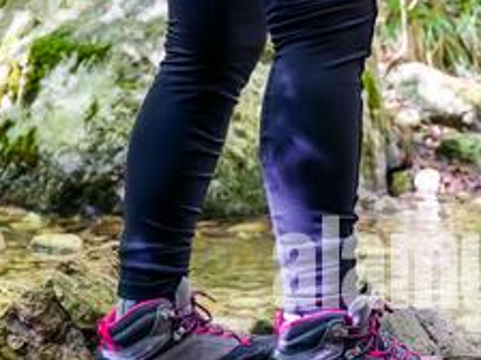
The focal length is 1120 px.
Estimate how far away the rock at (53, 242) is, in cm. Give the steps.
Endpoints: (29, 244), (83, 244)
Physical size ~ 24.6 cm
Size in pixels = 83 - 29 = 54 px
Depth = focal length * physical size / size in pixels = 1120 * 24.6 / 54 = 510.2 cm
